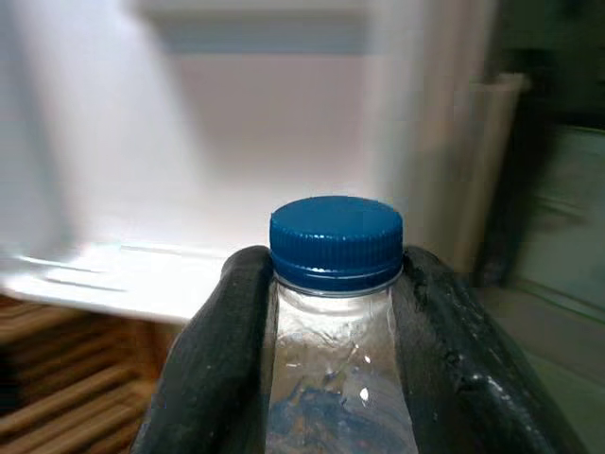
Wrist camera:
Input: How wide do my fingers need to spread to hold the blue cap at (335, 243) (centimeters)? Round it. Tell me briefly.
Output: The blue cap at (335, 243) is roughly 3 centimetres across.
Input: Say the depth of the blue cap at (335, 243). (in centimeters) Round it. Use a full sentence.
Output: The distance between the camera and the blue cap at (335, 243) comes out to 7 centimetres.
